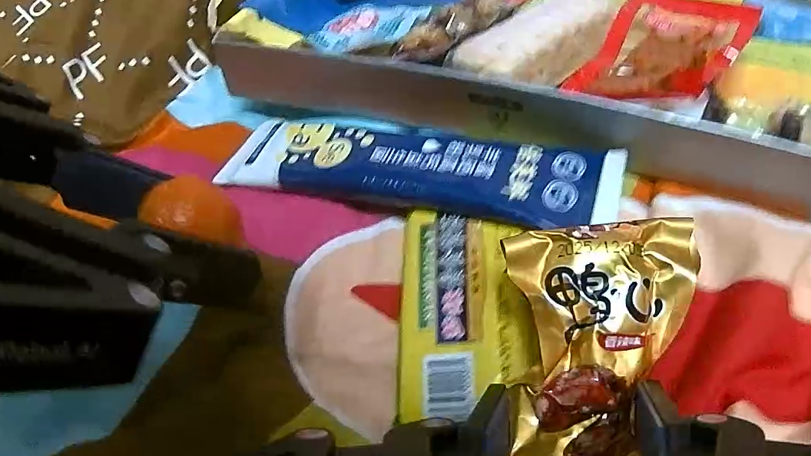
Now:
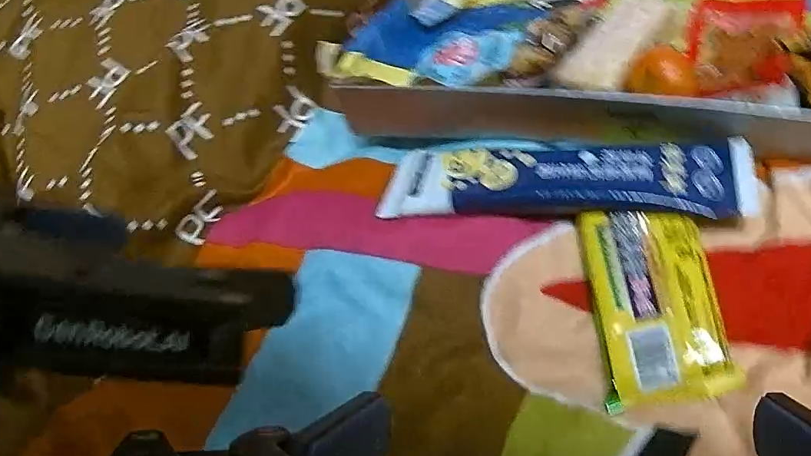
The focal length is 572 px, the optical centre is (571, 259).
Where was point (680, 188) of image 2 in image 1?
[521, 192]
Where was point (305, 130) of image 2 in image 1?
[193, 87]
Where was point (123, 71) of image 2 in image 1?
[47, 1]
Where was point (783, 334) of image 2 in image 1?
hidden
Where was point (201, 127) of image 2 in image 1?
[95, 68]
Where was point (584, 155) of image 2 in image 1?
[429, 143]
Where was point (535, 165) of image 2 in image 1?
[371, 147]
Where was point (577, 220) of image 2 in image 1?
[407, 217]
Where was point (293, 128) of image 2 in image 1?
[182, 83]
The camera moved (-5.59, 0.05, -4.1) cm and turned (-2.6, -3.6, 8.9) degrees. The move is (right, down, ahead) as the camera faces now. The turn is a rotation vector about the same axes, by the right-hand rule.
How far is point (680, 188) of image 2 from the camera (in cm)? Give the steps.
Match in image 1: (521, 192)
Lens distortion: small
With the camera's turn undone = (521, 192) rotated by (2.6, 3.6, -8.9) degrees = (545, 172)
Disparity in x = 545 - 680 = -135 px
Pixels from centre = 545 - 571 = -26 px
Depth = (focal length · move right - pixels from centre · move ahead) / disparity = (572 · (-5.59) - (-26) · (-4.1)) / (-135) = (-3197.48 - 106.6) / (-135) = -3304.08 / (-135) = 24.5 cm
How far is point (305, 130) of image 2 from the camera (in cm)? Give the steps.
Match in image 1: (193, 87)
Lens distortion: too large to triangulate
Depth ≈ 33.1 cm
